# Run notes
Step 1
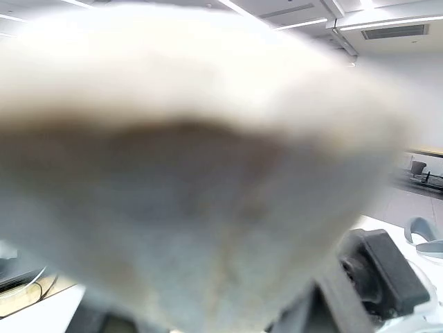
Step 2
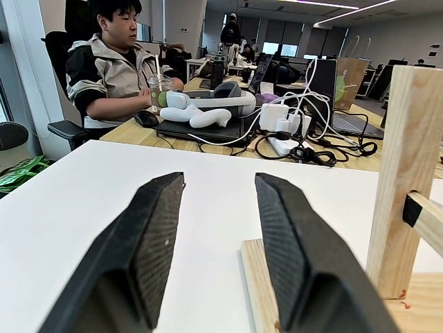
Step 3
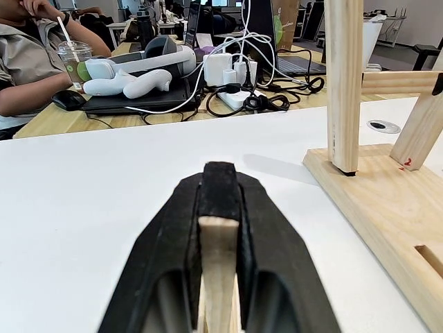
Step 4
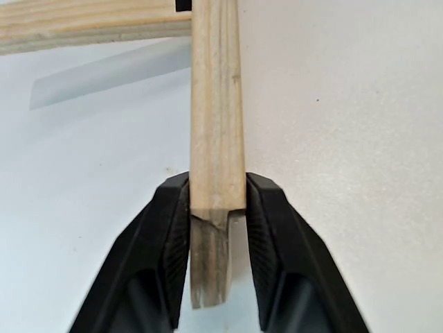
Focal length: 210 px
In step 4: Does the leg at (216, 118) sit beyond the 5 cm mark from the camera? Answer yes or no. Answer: yes
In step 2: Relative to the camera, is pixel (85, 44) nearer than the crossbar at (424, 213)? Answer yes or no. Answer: no
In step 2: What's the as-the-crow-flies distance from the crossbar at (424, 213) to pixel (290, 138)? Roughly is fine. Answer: distance from the crossbar at (424, 213) to pixel (290, 138) is roughly 46 cm
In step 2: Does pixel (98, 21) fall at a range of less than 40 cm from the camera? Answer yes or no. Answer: no
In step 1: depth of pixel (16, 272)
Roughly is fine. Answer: The distance between the camera and pixel (16, 272) comes out to 45 cm.
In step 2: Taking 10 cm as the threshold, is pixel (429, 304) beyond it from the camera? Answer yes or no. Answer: yes
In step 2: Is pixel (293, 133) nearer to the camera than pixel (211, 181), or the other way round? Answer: Depth-wise, of pixel (211, 181) and pixel (293, 133), the nearer is pixel (211, 181).
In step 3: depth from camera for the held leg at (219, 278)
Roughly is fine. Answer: Relative to the camera, the held leg at (219, 278) sits at a depth of 8 cm.
